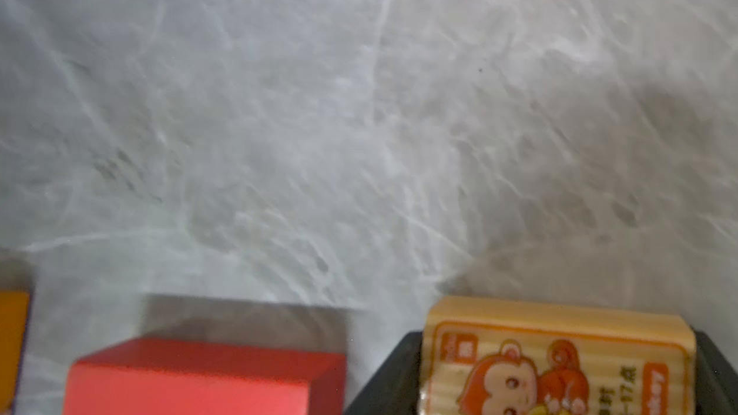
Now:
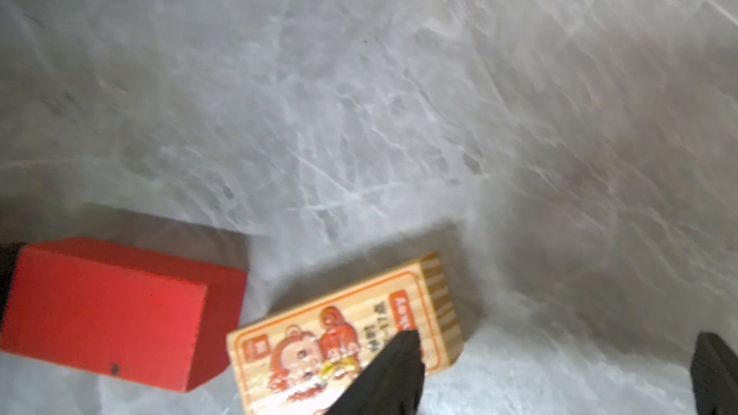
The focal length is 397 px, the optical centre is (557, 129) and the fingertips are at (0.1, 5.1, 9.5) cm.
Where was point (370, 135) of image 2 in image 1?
[494, 184]
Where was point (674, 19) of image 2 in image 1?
out of view
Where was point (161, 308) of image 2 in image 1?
out of view
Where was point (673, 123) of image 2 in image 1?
out of view
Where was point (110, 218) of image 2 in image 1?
[177, 306]
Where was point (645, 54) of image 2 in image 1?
out of view
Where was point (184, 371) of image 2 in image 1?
out of view
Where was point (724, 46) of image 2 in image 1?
out of view
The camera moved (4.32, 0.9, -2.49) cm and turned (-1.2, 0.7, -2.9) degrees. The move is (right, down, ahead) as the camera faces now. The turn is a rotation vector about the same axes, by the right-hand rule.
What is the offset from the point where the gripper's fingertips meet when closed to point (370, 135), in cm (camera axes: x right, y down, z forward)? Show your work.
Match in image 1: (494, 184)
Lens distortion: small
Without the rotation = (494, 184) rotated by (1.2, -0.7, 2.9) degrees = (487, 172)
Parallax in x = 487 − 370 = 117 px
Pixels from centre = 487 − 557 = -70 px
Depth = (focal length × move right − pixels from centre × move ahead) / parallax = (397 × 4.32 − (-70) × (-2.49)) / 117 = (1715.04 − 174.3) / 117 = 1540.74 / 117 = 13.2 cm
Right of the camera = (x − centre x) × depth / focal length = (370 − 557) × 13.2 / 397 = -6.2 cm
Down from the camera = (y − centre y) × depth / focal length = (135 − 129) × 13.2 / 397 = 0.2 cm
From the fingertips = (right, down, depth) − fingertips = (-6.2, 0.2, 13.2) − (0.1, 5.1, 9.5) = (-6.3, -4.9, 3.7) cm
If I closed now, would that point be between the fingertips? no
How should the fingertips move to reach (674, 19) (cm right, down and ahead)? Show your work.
Match in image 1: out of view, so can't triangulate
Estimated depth ≈ 13.0 cm
Right of the camera ≈ 3.8 cm
Down from the camera ≈ -3.4 cm
From the fingertips = (right, down, depth) − fingertips = (3.8, -3.4, 13.0) − (0.1, 5.1, 9.5) = (3.7, -8.5, 3.5) cm
If I closed now, would that point be between the fingertips? no
